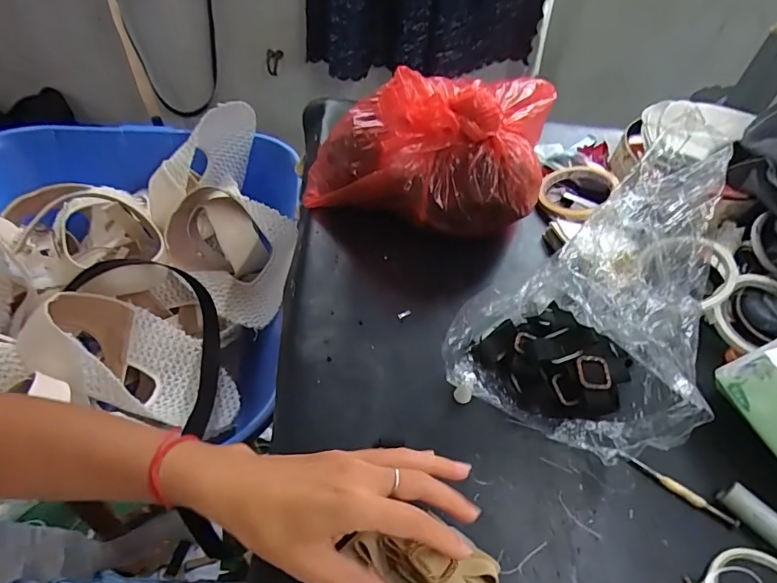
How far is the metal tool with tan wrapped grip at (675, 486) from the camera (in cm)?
36.6
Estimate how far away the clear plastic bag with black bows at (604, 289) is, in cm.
39.7
